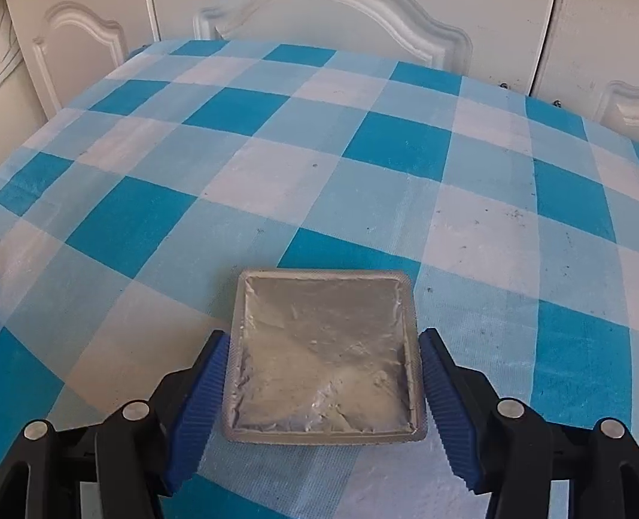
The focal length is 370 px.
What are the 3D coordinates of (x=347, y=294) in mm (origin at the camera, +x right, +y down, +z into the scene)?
(10, 12, 129)

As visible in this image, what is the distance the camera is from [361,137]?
211 mm

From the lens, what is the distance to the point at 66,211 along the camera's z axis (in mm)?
176

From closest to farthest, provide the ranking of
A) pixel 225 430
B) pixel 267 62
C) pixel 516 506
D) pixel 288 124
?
pixel 516 506, pixel 225 430, pixel 288 124, pixel 267 62

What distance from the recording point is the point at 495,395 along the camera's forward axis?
0.082 meters

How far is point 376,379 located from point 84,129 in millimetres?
272

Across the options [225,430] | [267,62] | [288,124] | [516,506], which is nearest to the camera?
[516,506]

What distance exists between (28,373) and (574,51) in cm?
41.8

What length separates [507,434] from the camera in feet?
0.221

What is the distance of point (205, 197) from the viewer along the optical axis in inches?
7.07

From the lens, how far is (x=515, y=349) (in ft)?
0.423

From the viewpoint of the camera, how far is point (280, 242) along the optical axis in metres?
0.162

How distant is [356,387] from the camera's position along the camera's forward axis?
0.111 m

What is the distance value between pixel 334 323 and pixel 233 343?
3.5 centimetres

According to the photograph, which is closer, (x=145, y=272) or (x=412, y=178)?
(x=145, y=272)

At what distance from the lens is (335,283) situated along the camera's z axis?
0.432ft

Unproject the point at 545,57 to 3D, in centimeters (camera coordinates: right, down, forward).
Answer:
(19.1, -16.9, 23.2)

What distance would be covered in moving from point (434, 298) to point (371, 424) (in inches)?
2.41

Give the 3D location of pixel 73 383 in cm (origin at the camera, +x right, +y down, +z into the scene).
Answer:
(-9.9, 5.1, 11.9)

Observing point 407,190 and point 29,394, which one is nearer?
point 29,394

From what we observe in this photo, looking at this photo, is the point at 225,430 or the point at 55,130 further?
the point at 55,130

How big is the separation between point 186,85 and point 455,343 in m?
0.269

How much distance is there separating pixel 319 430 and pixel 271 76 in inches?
10.10
